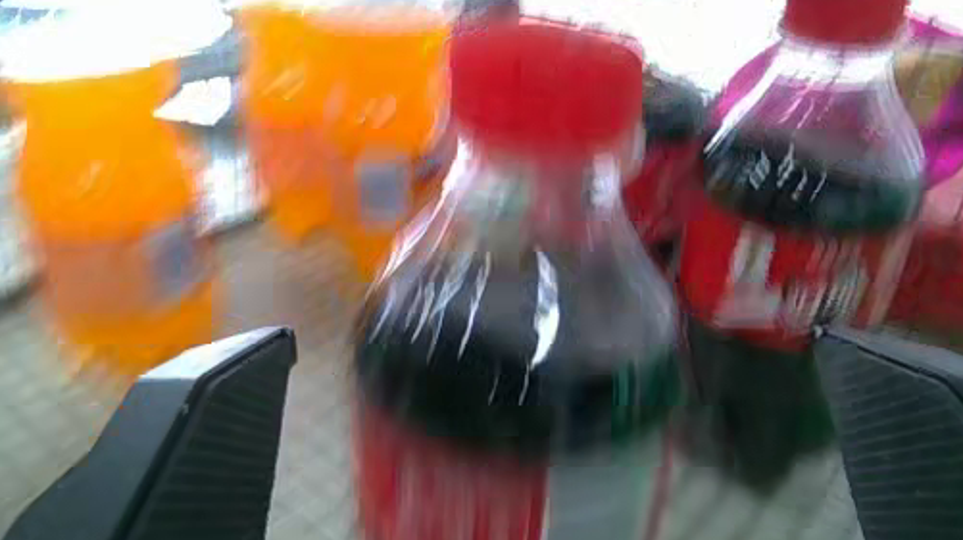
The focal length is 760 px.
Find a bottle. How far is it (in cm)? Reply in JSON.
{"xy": [519, 323], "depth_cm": 13.5}
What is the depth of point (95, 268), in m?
0.258
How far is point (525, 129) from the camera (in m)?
0.129
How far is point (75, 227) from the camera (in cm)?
25.0
